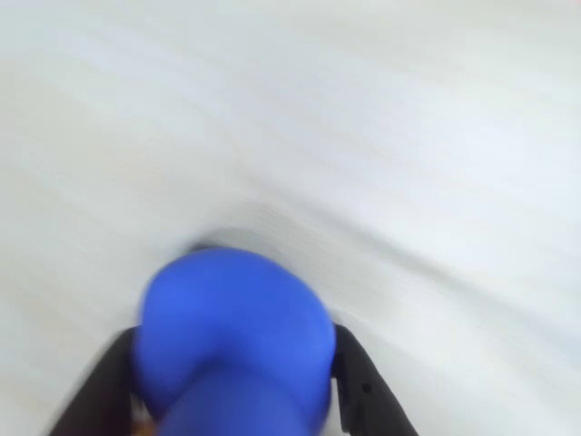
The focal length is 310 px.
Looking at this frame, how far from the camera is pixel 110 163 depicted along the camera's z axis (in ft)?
0.449

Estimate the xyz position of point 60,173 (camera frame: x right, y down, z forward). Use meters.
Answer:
(-0.089, -0.029, 0.138)

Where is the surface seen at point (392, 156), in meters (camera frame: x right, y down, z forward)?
(0.052, -0.033, 0.128)

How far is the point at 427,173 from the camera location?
126mm

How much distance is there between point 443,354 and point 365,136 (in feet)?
0.290

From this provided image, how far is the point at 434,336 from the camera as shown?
0.379ft

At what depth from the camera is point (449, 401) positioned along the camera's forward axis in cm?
11.2

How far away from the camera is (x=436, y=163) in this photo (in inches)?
4.97

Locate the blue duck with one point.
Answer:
[235, 336]

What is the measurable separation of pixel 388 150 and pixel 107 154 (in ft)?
0.392

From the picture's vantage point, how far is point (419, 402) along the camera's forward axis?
112 mm

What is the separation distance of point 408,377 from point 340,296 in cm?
3.7

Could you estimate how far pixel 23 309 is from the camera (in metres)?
0.129

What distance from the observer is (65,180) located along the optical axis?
0.137 metres

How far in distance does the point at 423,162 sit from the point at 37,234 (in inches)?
6.40
